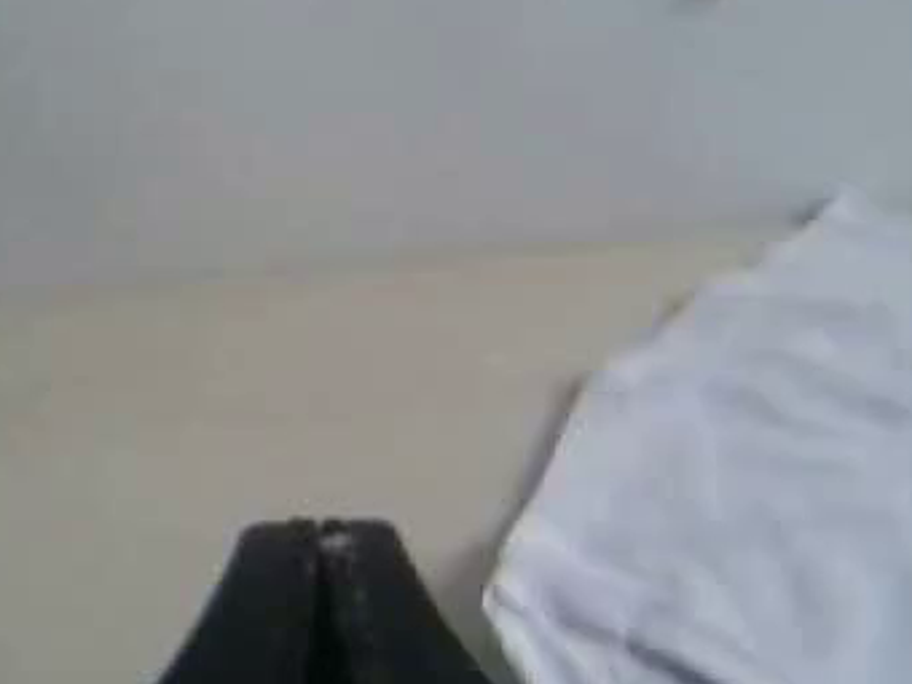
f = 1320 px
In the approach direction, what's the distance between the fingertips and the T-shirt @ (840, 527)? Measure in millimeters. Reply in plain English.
About 294 millimetres, forward only.
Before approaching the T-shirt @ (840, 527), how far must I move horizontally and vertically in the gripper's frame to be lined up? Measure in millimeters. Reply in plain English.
It's 182 millimetres right and 171 millimetres down in the gripper's frame.
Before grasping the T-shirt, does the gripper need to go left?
No.
